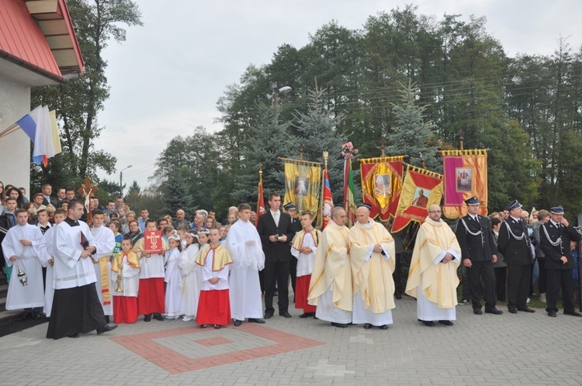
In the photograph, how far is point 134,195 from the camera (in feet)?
246

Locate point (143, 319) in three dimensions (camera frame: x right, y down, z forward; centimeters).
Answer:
(-273, 235, 986)

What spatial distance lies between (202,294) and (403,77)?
33.0 metres

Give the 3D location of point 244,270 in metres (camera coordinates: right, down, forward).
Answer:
(-0.83, 1.38, 9.41)

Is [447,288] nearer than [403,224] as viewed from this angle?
Yes

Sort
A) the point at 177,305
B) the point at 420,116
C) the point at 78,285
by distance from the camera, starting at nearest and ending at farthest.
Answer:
the point at 78,285
the point at 177,305
the point at 420,116

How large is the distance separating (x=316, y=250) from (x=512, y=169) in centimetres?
3210

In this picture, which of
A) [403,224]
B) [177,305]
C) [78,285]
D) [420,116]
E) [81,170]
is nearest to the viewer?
[78,285]

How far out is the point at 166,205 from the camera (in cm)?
2850

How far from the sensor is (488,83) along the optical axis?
39656 mm

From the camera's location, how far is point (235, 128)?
46.2 meters

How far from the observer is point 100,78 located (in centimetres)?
2925

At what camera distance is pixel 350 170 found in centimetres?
1403

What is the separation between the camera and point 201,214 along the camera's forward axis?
40.2 ft

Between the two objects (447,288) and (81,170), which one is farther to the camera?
(81,170)

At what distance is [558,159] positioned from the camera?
41.2 metres

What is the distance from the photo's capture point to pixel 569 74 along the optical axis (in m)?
41.9

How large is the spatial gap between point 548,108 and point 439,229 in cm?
3950

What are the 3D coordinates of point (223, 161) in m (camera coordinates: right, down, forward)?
(-6.11, -2.86, 48.50)

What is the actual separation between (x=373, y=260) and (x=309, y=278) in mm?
1721

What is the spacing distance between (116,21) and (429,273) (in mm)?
27149

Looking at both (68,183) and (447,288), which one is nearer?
(447,288)

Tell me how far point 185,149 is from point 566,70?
43.6 metres
